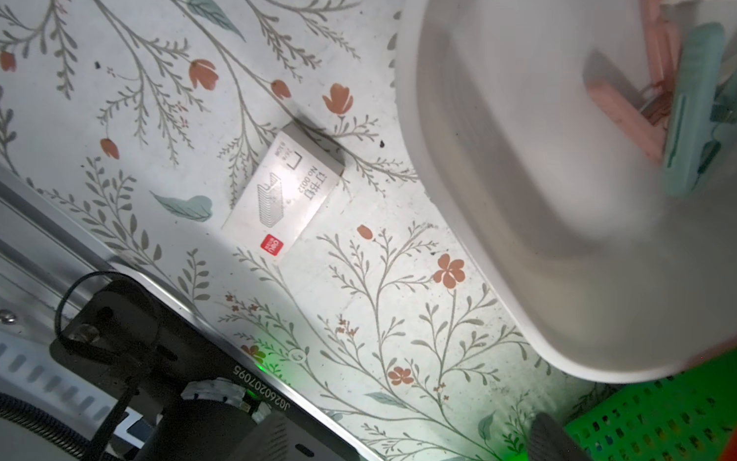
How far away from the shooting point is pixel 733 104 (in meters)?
0.114

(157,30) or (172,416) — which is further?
(172,416)

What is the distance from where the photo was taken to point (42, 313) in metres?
0.206

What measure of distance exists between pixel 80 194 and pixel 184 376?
10.5 centimetres

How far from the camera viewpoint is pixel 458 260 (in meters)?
0.172

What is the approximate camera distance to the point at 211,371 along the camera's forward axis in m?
0.205

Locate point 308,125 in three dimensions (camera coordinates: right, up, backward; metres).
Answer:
(-0.025, 0.043, -0.153)

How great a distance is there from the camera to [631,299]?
0.138 meters

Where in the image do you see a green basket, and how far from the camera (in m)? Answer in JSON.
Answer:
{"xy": [649, 434], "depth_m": 0.161}

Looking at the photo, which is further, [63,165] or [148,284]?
[148,284]

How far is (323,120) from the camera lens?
151 mm

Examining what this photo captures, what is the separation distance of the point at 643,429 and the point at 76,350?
12.49 inches

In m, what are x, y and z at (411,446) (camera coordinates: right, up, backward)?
(0.033, -0.146, -0.232)

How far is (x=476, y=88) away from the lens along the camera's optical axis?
0.453ft

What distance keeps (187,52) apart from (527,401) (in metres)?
0.258

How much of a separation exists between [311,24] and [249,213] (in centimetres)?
7.8

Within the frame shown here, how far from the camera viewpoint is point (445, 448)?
0.231 meters
